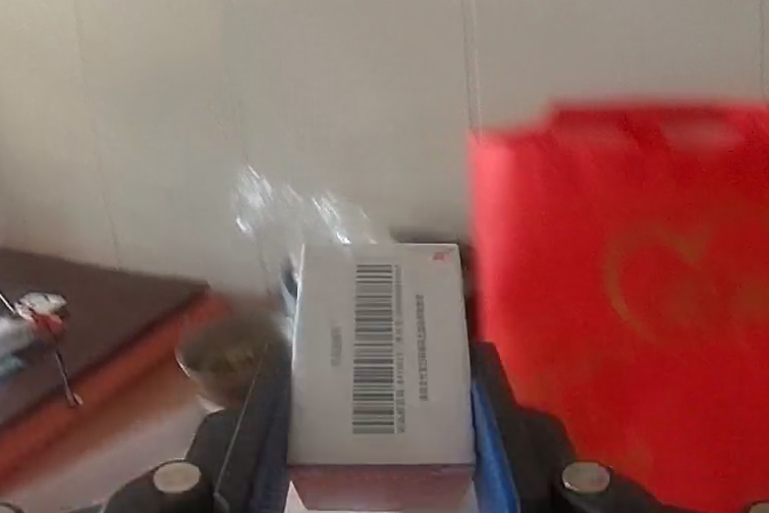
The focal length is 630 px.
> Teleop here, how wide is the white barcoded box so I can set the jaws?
Something like 3.1 centimetres.
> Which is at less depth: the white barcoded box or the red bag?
The closer one is the white barcoded box.
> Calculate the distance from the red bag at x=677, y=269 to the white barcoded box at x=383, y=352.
approx 27.5 centimetres
